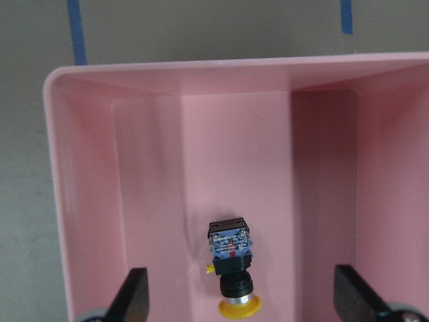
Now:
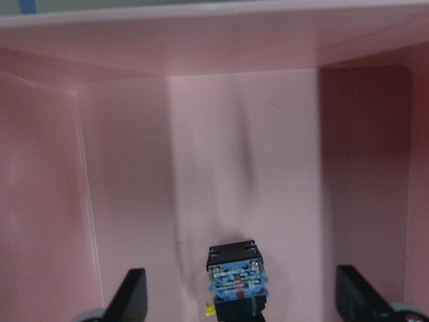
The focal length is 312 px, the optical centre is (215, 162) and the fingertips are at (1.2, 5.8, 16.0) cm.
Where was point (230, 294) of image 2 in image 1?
[225, 253]
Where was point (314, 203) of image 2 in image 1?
[287, 190]
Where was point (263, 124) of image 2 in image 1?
[250, 131]
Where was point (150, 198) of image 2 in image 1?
[165, 186]
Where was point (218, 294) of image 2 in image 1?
[216, 254]
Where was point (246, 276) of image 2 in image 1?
[237, 241]
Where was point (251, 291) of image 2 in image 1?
[240, 252]
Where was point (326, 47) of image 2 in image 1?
[296, 79]
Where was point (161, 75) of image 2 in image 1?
[177, 94]
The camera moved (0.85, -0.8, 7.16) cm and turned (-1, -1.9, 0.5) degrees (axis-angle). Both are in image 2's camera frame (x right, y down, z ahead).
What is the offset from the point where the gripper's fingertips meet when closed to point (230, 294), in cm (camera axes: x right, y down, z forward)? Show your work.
Match in image 1: (225, 253)
Lens distortion: small
Without the rotation = (225, 253) rotated by (1, 1.9, -0.5) degrees = (236, 247)
Disparity in y = 247 - 294 = -47 px
Pixels from centre = 247 - 162 = 85 px
Depth = (focal length * move down - pixels from centre * move ahead) / disparity = (312 * (-0.8) - 85 * 7.16) / (-47) = (-249.6 - 608.6) / (-47) = -858.2 / (-47) = 18.3 cm
Right of the camera = (x - centre x) * depth / focal length = (230 - 215) * 18.3 / 312 = 0.9 cm
Down from the camera = (y - centre y) * depth / focal length = (294 - 162) * 18.3 / 312 = 7.7 cm
Offset = (right, down, depth) - fingertips = (0.9, 7.7, 18.3) - (1.2, 5.8, 16.0) = (-0.3, 1.9, 2.3) cm
Would closing now pinch that exact spot? no
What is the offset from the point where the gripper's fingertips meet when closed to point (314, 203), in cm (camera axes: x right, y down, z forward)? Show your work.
Match in image 1: (287, 190)
Lens distortion: small
Without the rotation = (287, 190) rotated by (1, 1.9, -0.5) degrees = (298, 184)
Disparity in y = 184 - 203 = -19 px
Pixels from centre = 184 - 162 = 22 px
Depth = (focal length * move down - pixels from centre * move ahead) / disparity = (312 * (-0.8) - 22 * 7.16) / (-19) = (-249.6 - 157.52) / (-19) = -407.12 / (-19) = 21.4 cm
Right of the camera = (x - centre x) * depth / focal length = (314 - 215) * 21.4 / 312 = 6.8 cm
Down from the camera = (y - centre y) * depth / focal length = (203 - 162) * 21.4 / 312 = 2.8 cm
Offset = (right, down, depth) - fingertips = (6.8, 2.8, 21.4) - (1.2, 5.8, 16.0) = (5.6, -3.0, 5.4) cm
Would closing now pinch that exact spot? no
